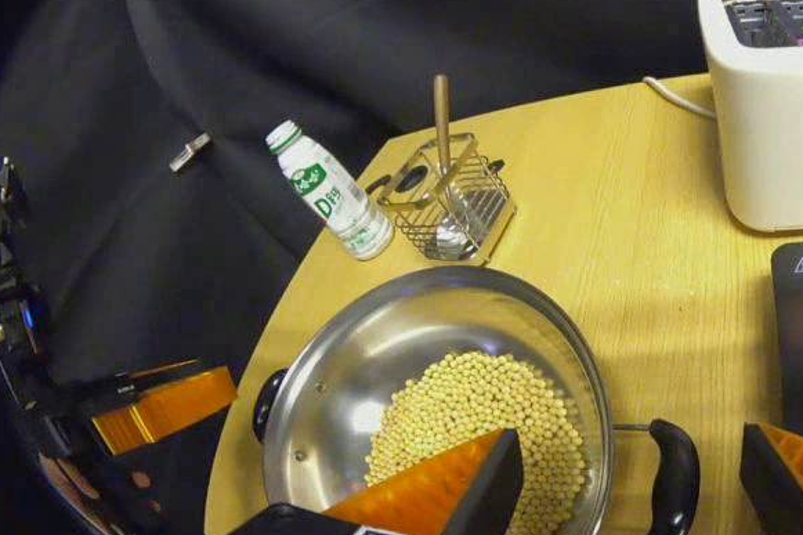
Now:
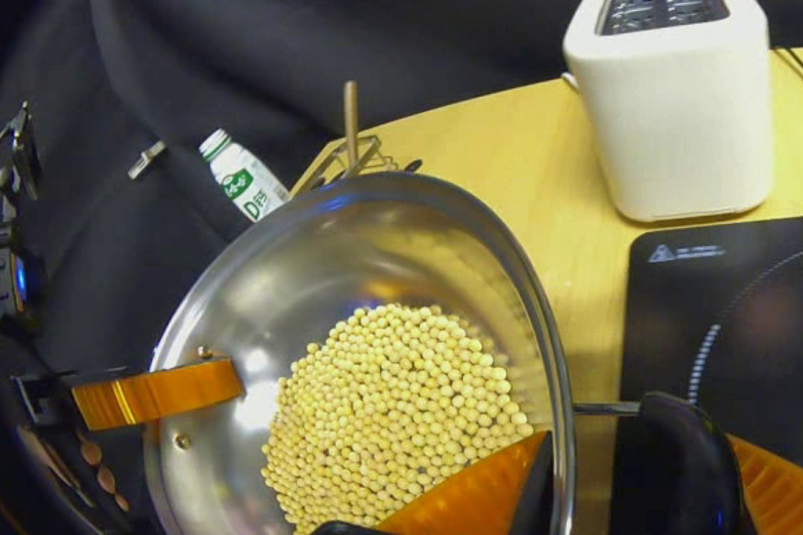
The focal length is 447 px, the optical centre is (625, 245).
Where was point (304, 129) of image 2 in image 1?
[366, 124]
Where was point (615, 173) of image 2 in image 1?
[740, 184]
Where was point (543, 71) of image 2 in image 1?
[624, 73]
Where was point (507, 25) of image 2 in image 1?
[584, 26]
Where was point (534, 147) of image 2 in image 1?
[628, 151]
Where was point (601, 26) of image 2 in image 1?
[733, 38]
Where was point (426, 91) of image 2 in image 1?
[496, 91]
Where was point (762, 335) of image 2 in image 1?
out of view
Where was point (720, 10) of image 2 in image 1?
out of view
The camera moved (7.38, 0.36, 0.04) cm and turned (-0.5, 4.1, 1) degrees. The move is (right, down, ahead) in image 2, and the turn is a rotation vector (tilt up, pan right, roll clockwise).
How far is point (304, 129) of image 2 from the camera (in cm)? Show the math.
Match in image 1: (366, 124)
Lens distortion: too large to triangulate
Depth by eye ≈ 68.8 cm
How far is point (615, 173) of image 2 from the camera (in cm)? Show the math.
Match in image 1: (740, 184)
Lens distortion: too large to triangulate
Depth by eye ≈ 34.1 cm
